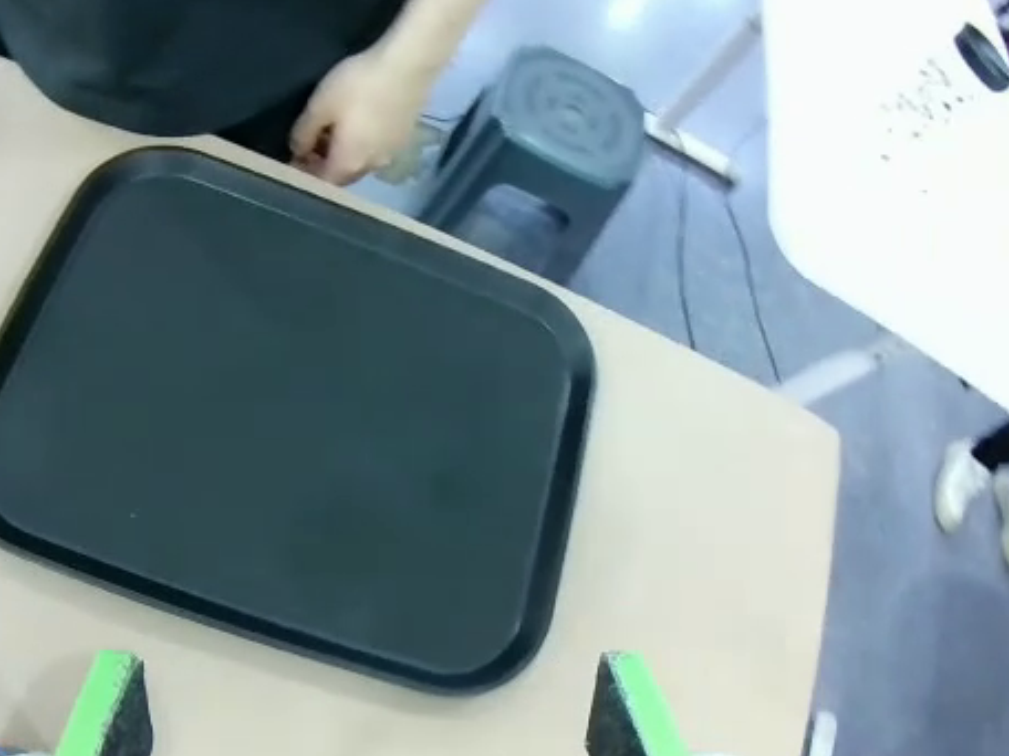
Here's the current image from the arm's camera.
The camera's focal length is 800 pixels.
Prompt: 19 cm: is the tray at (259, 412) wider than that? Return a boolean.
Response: True

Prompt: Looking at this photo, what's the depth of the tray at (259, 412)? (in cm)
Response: 44.6 cm, roughly.

